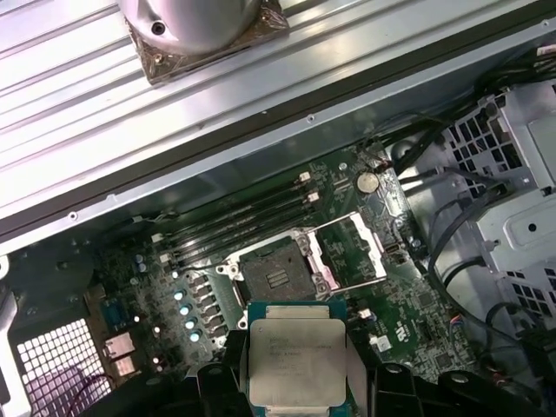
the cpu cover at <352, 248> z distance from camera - 328 mm
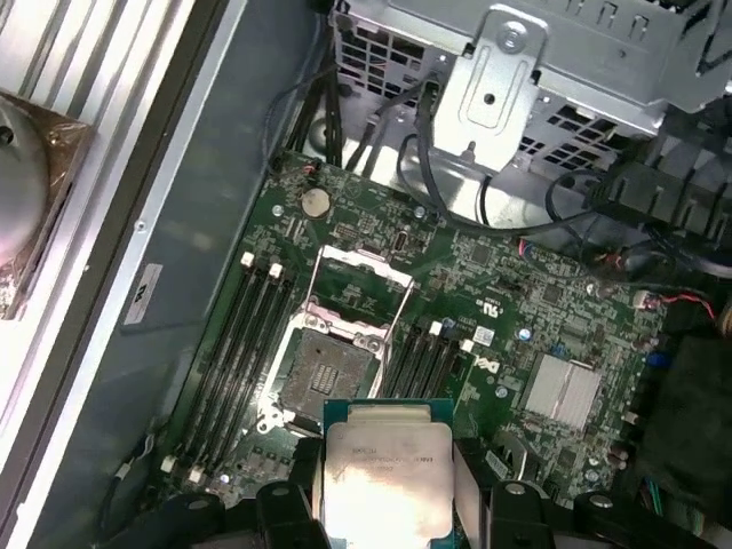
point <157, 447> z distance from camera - 312 mm
